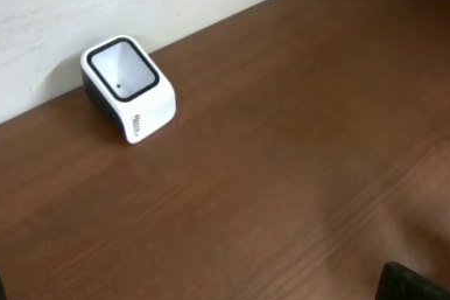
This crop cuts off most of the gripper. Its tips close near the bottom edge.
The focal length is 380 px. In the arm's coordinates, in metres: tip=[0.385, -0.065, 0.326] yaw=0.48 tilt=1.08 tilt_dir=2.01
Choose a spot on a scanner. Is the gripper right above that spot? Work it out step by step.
Scanner: at (128, 89)
Spot straight below the gripper: below the image
Gap right in the image ≈ -0.067 m
Gap up in the image ≈ 0.334 m
Image right, in the arm's axes = (cos(yaw), sin(yaw)) = (cos(0.48), sin(0.48)) = (0.887, 0.462)
Image up, in the arm's axes = (-sin(yaw), cos(yaw)) = (-0.462, 0.887)
Move = gap right * image right + gap up * image up = -0.067 * (0.887, 0.462) + 0.334 * (-0.462, 0.887) = (-0.214, 0.265) m
New position = tip + move = (0.385, -0.065) + (-0.214, 0.265) = (0.171, 0.200) m
Length of the move = sqrt((-0.214)^2 + 0.265^2) = 0.341 m
Lined up (within 0.02 m)? 0.341 >= 0.02, so no
